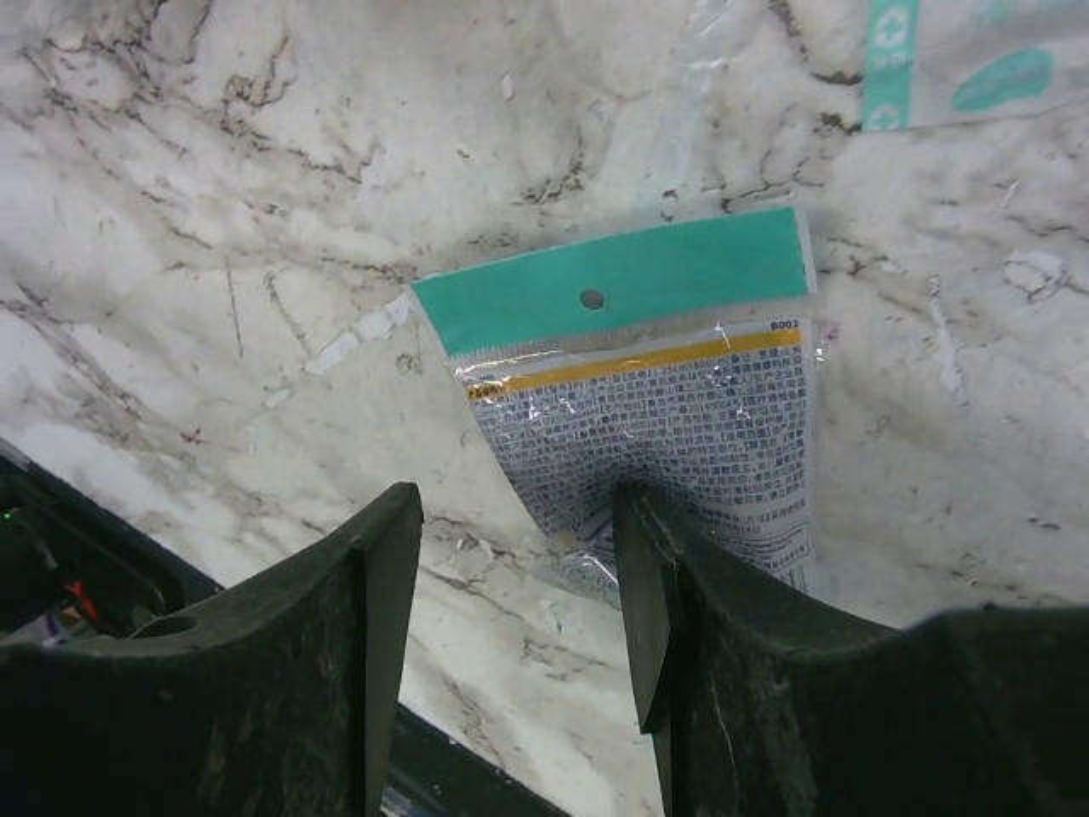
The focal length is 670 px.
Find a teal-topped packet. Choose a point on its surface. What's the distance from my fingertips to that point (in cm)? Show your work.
Where the fingertips would meet: pixel (516, 494), depth ≈ 14.9 cm
Teal-topped packet: pixel (644, 356), depth ≈ 13.6 cm
Ahead = object depth - fingertip depth = 13.6 - 14.9 = -1.3 cm
Right of the fingertips ≈ 2.6 cm
Down from the fingertips ≈ -2.9 cm
Distance = √(ahead² + right² + down²) = √((-1.3)² + 2.6² + (-2.9)²) = 4.1 cm
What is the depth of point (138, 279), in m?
0.218
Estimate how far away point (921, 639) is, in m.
0.037
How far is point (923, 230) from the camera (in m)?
0.110
